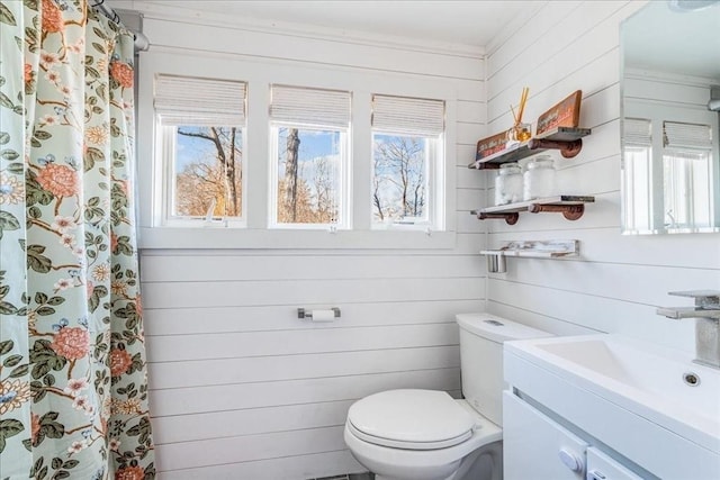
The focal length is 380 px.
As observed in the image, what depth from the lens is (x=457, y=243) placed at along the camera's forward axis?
1960mm

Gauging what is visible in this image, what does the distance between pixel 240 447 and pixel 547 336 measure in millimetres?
1419

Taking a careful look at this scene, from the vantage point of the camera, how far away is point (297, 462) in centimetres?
179

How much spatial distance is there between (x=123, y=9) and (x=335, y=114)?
100cm

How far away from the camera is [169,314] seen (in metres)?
1.69

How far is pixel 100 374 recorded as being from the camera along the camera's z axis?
4.38 feet

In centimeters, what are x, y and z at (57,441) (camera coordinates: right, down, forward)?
(-87, 58, 110)

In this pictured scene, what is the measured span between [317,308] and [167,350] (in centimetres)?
68

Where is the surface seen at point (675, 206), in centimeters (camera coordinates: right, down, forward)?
(88, -9, 107)

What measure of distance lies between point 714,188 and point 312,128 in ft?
4.94

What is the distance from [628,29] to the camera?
1.21 m

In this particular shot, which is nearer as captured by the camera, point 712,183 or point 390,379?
point 712,183

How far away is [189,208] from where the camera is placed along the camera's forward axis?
1.79 m

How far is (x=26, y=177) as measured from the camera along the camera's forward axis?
1.06m

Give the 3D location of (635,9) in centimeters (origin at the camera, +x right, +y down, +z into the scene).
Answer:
(86, -72, 120)

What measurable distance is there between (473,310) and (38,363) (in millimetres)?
1749

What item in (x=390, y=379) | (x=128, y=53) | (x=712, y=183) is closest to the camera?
(x=712, y=183)

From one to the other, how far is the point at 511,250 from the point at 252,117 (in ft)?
4.30

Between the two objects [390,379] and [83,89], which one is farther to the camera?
[390,379]

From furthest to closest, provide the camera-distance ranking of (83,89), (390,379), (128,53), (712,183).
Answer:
(390,379) → (128,53) → (83,89) → (712,183)

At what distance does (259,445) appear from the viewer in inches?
69.1

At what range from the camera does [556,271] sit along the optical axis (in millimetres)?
1514
